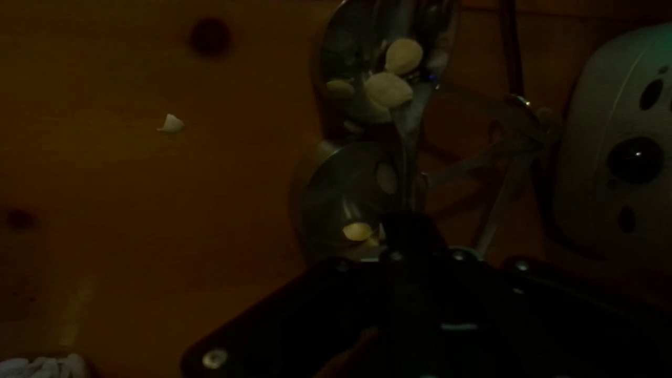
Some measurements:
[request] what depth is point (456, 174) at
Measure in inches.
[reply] 8.6 in
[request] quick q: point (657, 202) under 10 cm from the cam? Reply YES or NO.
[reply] NO
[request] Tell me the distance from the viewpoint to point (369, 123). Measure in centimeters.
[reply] 21.1 cm
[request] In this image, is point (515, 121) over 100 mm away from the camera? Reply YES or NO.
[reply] YES
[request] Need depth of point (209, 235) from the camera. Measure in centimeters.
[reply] 21.3 cm
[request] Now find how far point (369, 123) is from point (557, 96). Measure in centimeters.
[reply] 14.2 cm
